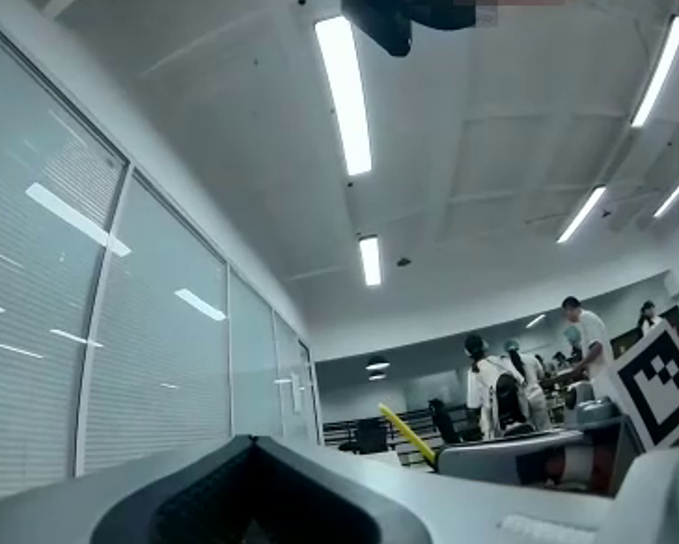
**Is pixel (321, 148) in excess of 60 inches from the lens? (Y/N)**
Y

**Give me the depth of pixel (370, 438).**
3.461 meters

